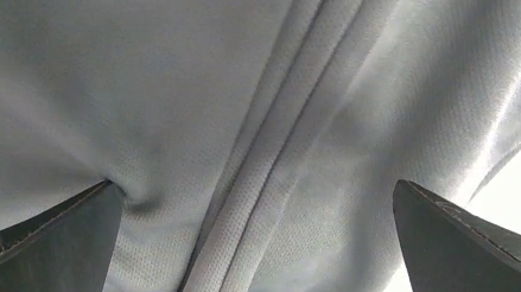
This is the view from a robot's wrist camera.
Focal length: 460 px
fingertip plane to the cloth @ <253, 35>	9 mm.
